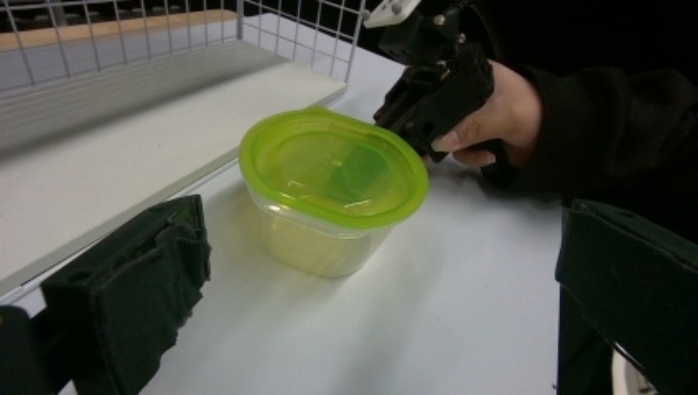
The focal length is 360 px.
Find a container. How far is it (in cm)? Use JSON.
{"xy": [335, 173], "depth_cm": 21.8}
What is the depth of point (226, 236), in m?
0.22
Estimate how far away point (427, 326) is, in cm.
20.2
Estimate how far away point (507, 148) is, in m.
0.29
